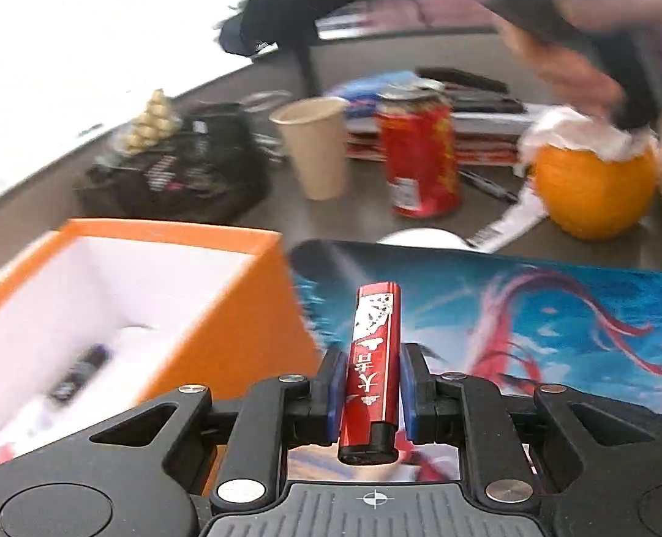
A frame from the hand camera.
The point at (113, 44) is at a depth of 432 millimeters.
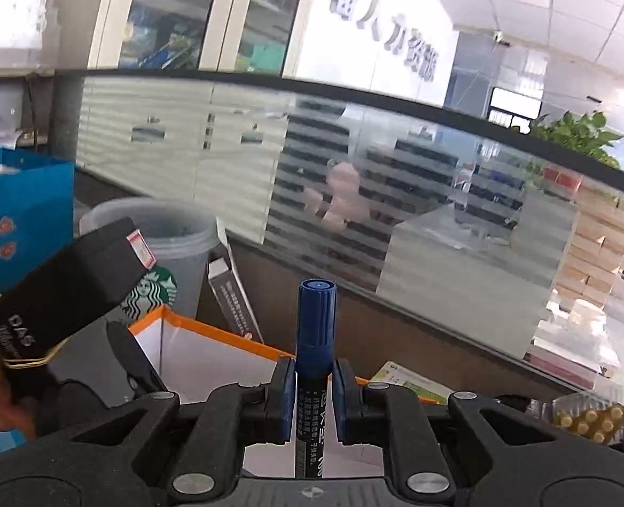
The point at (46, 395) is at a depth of 153 millimeters.
